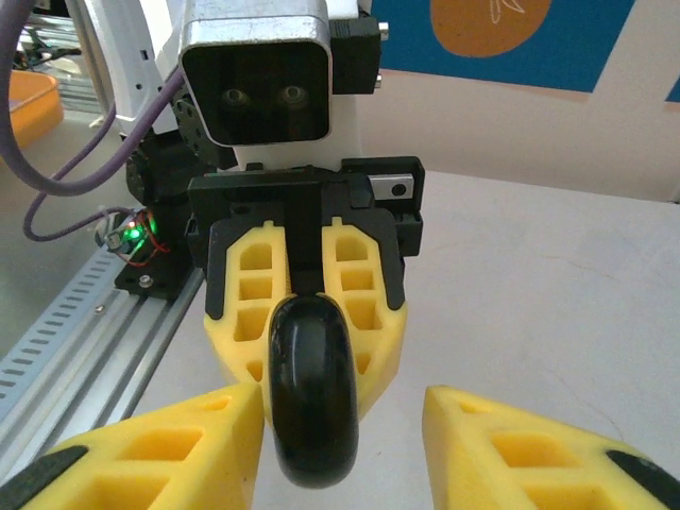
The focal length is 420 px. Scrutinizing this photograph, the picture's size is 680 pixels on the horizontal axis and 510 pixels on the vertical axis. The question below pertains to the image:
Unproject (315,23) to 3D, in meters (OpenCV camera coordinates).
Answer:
(-0.006, -0.062, 0.111)

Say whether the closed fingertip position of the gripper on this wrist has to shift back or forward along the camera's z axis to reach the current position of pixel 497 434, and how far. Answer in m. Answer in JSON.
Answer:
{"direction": "back", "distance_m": 0.025}

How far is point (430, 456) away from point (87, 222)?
531 millimetres

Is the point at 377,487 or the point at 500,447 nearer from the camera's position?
the point at 500,447

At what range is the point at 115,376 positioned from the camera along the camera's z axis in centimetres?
36.5

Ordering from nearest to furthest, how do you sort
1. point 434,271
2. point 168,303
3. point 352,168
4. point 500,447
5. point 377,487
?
point 500,447, point 352,168, point 377,487, point 168,303, point 434,271

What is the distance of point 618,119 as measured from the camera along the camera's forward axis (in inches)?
25.55

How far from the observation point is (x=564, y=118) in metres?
0.659

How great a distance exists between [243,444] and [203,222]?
110 mm

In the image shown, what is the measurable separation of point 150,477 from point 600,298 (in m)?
0.535

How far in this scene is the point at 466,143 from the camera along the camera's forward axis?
2.322 ft

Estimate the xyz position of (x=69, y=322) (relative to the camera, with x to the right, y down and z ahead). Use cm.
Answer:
(-26.1, 6.6, 40.2)

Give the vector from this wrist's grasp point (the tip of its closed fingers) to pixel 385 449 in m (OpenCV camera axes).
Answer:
(0.036, 0.122, 0.238)

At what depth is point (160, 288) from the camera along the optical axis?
1.416ft

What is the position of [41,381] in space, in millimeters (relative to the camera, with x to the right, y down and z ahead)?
(-254, 109, 355)

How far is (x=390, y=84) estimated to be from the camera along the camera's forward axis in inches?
25.89

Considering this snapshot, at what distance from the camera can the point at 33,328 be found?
0.395m

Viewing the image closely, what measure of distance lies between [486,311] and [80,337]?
408 mm

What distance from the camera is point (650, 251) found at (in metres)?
0.552

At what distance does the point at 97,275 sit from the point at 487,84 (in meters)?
0.599

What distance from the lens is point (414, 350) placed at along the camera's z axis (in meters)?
0.407

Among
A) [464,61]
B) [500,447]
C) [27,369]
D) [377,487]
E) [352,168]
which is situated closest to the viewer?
[500,447]

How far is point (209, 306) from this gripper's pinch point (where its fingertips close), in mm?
60

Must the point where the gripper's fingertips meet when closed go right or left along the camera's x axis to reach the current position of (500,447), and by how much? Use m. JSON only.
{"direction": "right", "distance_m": 0.026}

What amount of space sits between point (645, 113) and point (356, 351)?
2.424ft

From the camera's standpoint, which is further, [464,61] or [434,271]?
[464,61]
